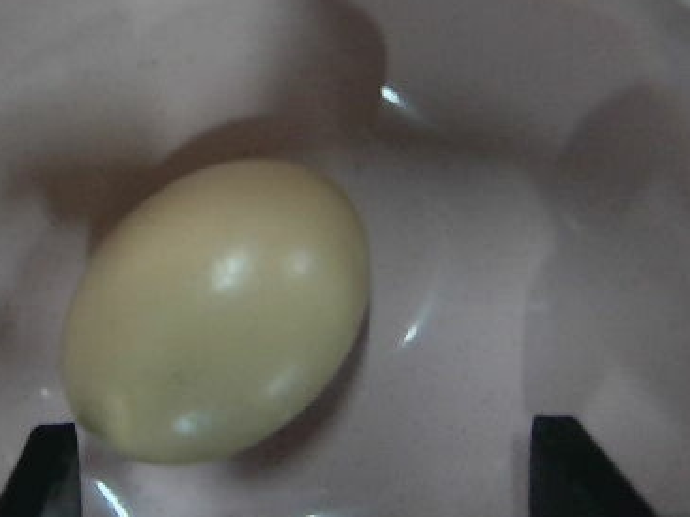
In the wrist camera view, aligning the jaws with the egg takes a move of 0.015 meters left and 0.036 meters up.
